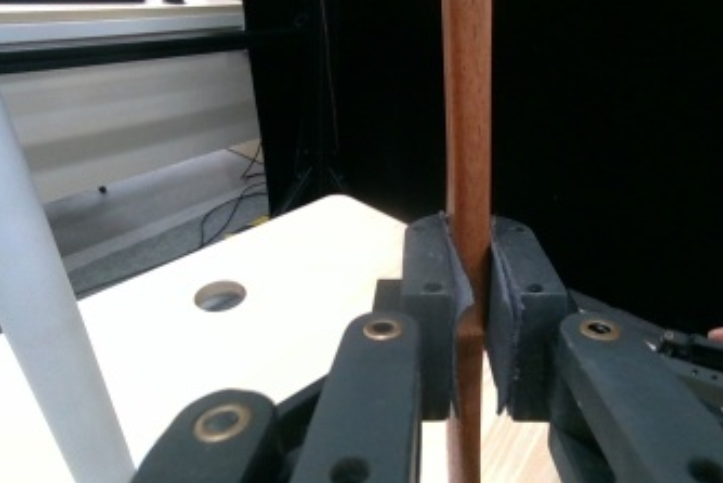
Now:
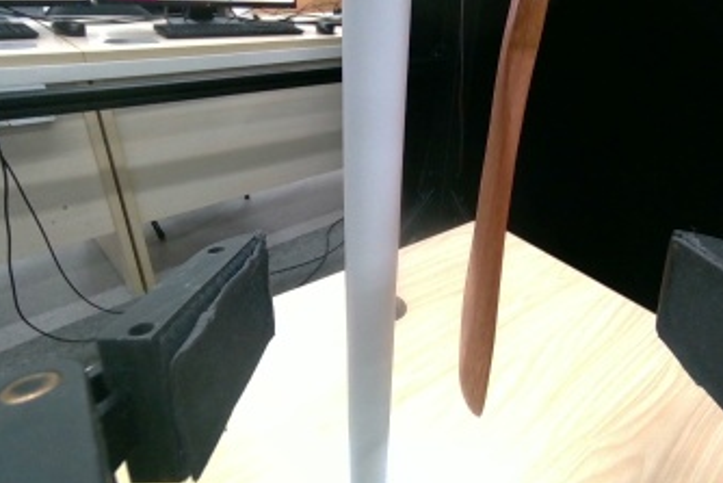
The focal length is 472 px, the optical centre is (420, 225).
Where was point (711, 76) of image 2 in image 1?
[561, 44]
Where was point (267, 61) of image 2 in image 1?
[101, 33]
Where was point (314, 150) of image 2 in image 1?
[176, 133]
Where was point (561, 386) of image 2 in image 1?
hidden
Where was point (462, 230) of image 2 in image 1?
[315, 206]
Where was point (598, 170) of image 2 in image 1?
hidden
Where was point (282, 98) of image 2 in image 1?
[128, 76]
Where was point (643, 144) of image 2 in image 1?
[508, 111]
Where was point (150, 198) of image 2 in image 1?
out of view
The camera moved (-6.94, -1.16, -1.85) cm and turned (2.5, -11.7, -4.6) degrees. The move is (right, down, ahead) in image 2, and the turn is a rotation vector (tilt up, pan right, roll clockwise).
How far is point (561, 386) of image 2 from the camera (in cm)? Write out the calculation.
Match in image 1: hidden, so can't triangulate
Depth by eye ≈ 44.8 cm
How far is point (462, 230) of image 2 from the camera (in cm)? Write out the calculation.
Match in image 1: (315, 206)
Lens distortion: small
With the camera's turn undone = (315, 206) rotated by (-2.5, 11.7, 4.6) degrees = (414, 223)
Parallax in x = 414 − 462 = -48 px
Pixels from centre = 414 − 420 = -6 px
Depth = (focal length × move right − pixels from centre × move ahead) / parallax = (472 × (-6.94) − (-6) × (-1.85)) / (-48) = (-3275.68 − 11.1) / (-48) = -3286.78 / (-48) = 68.5 cm
